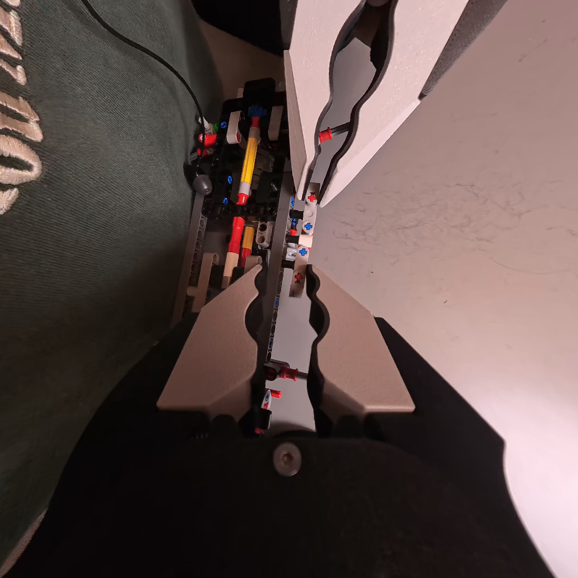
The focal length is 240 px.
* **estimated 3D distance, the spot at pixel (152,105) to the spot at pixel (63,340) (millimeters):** 120
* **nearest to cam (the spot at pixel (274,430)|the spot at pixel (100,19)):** spot at pixel (100,19)
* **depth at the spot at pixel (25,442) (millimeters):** 87
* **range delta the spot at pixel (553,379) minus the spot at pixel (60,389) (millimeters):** 76
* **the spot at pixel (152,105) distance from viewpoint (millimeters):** 126
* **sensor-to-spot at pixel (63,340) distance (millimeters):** 94
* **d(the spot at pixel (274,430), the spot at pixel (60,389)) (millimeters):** 145
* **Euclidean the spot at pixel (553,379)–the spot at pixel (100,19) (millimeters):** 321
